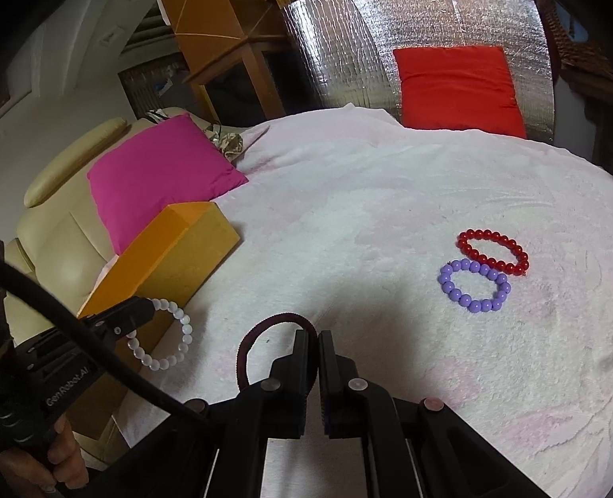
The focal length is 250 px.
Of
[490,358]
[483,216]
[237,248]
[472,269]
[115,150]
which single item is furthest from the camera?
[115,150]

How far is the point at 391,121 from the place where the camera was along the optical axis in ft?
1.828

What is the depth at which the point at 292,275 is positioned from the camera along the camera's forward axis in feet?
0.798

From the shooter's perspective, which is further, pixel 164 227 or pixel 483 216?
pixel 164 227

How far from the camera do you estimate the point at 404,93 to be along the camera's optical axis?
63.8 cm

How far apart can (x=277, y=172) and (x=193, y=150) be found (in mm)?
243

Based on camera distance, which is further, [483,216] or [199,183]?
[199,183]

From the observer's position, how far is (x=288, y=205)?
0.367 m

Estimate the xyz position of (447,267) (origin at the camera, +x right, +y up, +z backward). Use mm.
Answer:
(116, -13, -178)

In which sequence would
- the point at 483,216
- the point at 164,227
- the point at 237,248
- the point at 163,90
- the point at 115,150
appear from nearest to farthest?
1. the point at 483,216
2. the point at 237,248
3. the point at 164,227
4. the point at 115,150
5. the point at 163,90

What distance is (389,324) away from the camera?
6.52 inches

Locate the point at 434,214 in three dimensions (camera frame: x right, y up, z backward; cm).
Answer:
(14.0, 4.0, -24.2)

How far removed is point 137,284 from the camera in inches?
14.56

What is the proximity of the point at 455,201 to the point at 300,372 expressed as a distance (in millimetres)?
266

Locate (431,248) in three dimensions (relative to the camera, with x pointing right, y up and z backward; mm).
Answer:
(117, 3, -208)

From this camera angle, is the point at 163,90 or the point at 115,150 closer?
the point at 115,150

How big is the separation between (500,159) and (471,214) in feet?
0.712

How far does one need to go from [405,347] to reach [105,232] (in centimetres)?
75.1

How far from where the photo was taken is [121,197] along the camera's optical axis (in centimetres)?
46.9

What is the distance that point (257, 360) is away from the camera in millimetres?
177

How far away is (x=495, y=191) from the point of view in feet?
0.789

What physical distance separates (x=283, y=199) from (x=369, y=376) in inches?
12.16

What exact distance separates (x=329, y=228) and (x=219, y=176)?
397mm
